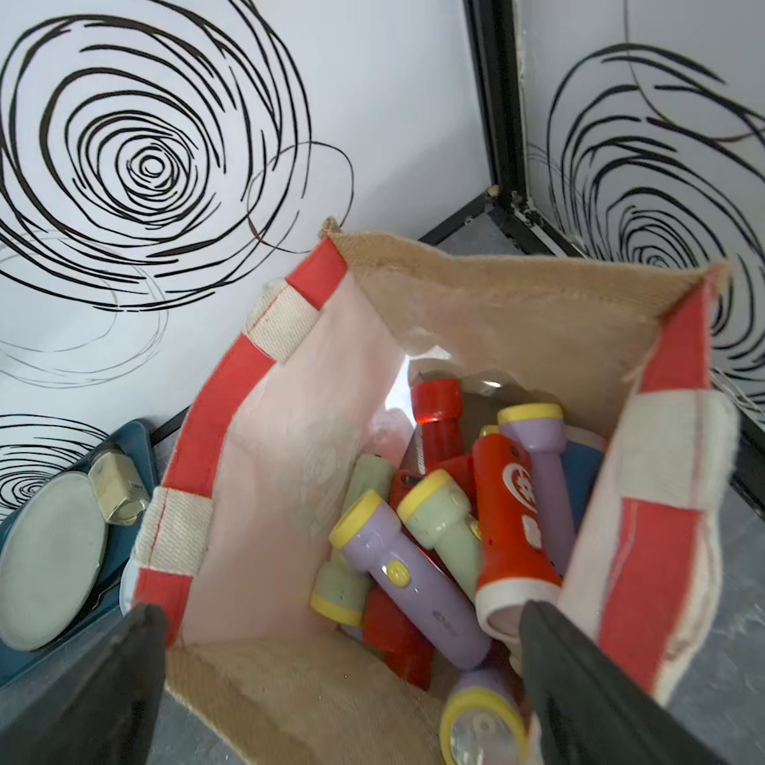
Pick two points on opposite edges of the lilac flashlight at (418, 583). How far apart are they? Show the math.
Real size ≈ 3.6 cm
Opposite edges: (395, 603), (438, 567)
Size in pixels = √((438 - 395)² + (603 - 567)²) = 56 px
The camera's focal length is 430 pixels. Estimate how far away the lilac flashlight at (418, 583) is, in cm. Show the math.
Distance from the camera = focal length · real size / size in pixels = 430 · 3.6 / 56 = 27.6 cm
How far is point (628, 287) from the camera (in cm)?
17.5
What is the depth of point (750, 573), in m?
0.293
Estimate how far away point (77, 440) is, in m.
0.600
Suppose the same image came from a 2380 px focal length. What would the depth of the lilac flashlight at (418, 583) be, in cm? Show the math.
Distance from the camera = focal length · real size / size in pixels = 2380 · 3.6 / 56 = 153.0 cm
